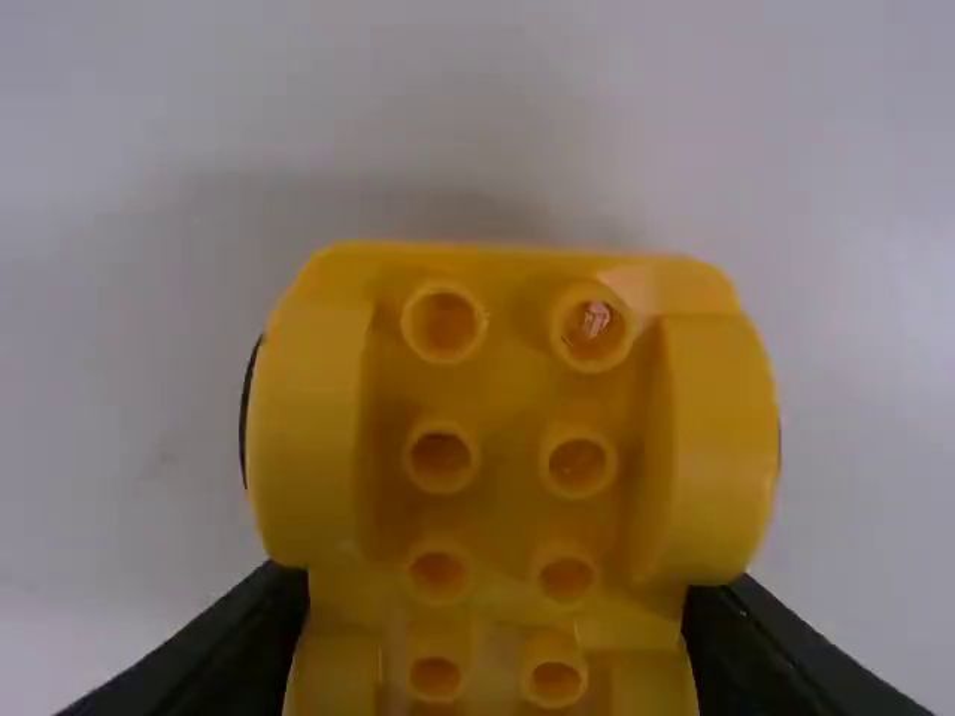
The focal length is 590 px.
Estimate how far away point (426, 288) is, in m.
0.062
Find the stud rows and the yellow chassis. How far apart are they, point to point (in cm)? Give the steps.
Stud rows: at (440, 461), depth ≈ 6.7 cm
Yellow chassis: at (511, 391), depth ≈ 6.6 cm
Gap in the image plane ≈ 1.1 cm
Depth gap = 6.7 − 6.6 = 0.1 cm
Straight-line distance = √(gap in the image plane² + depth gap²) = √(1.1² + 0.1²) = 1.1 cm
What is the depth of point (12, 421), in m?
0.102
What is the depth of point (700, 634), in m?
0.064
